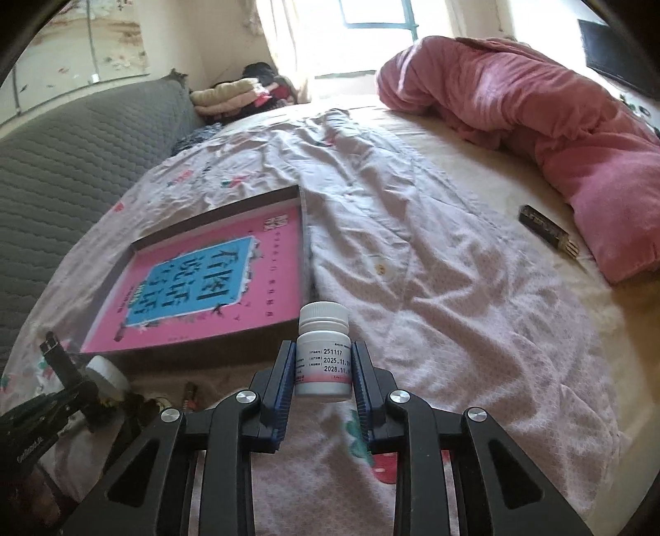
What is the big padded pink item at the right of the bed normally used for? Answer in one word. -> Warmth
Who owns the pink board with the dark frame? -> The photo can't tell me who owns the framed board.
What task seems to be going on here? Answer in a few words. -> Gripping a small white bottle
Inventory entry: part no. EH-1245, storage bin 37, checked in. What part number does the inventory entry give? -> The part number in the entry is EH-1245.
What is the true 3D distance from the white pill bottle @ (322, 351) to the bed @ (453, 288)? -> Close to 0.135 meters.
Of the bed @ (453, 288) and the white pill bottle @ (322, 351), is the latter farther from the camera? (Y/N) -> N
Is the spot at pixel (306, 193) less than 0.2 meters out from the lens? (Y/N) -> N
